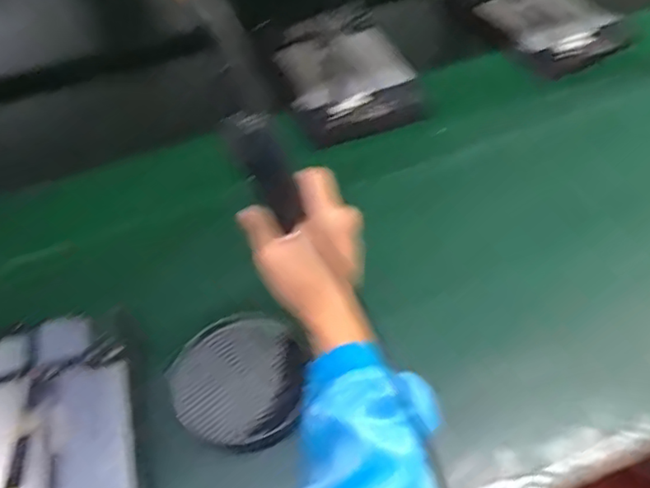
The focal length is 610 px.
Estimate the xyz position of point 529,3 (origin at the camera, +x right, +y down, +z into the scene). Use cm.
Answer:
(29.4, -34.6, 87.6)

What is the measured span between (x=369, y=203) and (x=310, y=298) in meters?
0.23

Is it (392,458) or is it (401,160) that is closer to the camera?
(392,458)

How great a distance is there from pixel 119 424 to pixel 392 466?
0.762 ft

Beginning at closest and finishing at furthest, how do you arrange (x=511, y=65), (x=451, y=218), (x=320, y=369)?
(x=320, y=369), (x=451, y=218), (x=511, y=65)

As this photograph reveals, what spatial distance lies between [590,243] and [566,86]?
0.729 ft

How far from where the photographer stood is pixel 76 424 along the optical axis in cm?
49.0

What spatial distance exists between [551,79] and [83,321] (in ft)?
1.94

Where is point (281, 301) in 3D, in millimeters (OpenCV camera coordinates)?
(-34, 44, 471)

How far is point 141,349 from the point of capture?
524 mm

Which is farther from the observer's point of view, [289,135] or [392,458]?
[289,135]

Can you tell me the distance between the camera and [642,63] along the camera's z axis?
0.75m

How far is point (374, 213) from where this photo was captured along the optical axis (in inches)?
25.91

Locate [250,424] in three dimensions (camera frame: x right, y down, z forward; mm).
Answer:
(-60, 147, 495)

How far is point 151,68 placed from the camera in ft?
2.86

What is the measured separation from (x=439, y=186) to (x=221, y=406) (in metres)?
0.33

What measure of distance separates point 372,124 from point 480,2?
0.33m

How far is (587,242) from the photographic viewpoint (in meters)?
0.61

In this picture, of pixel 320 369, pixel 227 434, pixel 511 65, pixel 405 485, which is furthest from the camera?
pixel 511 65

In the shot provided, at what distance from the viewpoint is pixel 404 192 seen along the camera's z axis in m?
0.66

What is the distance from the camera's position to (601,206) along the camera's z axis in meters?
0.63

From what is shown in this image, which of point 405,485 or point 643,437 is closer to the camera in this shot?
point 405,485

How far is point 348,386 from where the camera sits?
0.42 m
